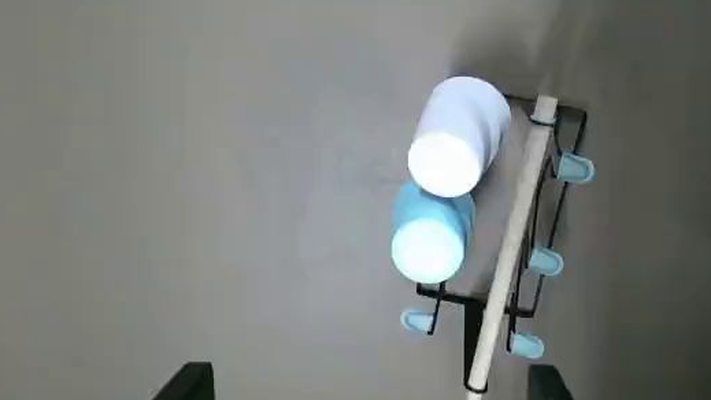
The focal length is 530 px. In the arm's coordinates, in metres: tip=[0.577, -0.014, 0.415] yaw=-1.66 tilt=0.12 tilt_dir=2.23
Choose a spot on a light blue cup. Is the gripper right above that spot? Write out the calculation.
Light blue cup: at (432, 225)
Where the gripper would land: (427, 192)
Gap right in the picture ≈ 0.005 m
Gap up in the picture ≈ -0.022 m
Picture right, in the arm's axes = (cos(yaw), sin(yaw)) = (cos(-1.66), sin(-1.66)) = (-0.089, -0.996)
Picture up, in the arm's axes = (-sin(yaw), cos(yaw)) = (0.996, -0.089)
Move = gap right * picture right + gap up * picture up = 0.005 * (-0.089, -0.996) + (-0.022) * (0.996, -0.089) = (-0.022, -0.003) m
Target = tip + move = (0.577, -0.014) + (-0.022, -0.003) = (0.555, -0.017) m
Length of the move = sqrt((-0.022)^2 + (-0.003)^2) = 0.022 m
Lined up (within 0.02 m)? 0.022 >= 0.02, so no
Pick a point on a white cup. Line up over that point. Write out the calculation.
White cup: at (465, 117)
Where the gripper would land: (427, 192)
Gap right in the picture ≈ 0.029 m
Gap up in the picture ≈ 0.059 m
Picture right, in the arm's axes = (cos(yaw), sin(yaw)) = (cos(-1.66), sin(-1.66)) = (-0.089, -0.996)
Picture up, in the arm's axes = (-sin(yaw), cos(yaw)) = (0.996, -0.089)
Move = gap right * picture right + gap up * picture up = 0.029 * (-0.089, -0.996) + 0.059 * (0.996, -0.089) = (0.056, -0.034) m
Target = tip + move = (0.577, -0.014) + (0.056, -0.034) = (0.633, -0.048) m
Length of the move = sqrt(0.056^2 + (-0.034)^2) = 0.066 m
Lined up already (within 0.02 m)? 0.066 >= 0.02, so no
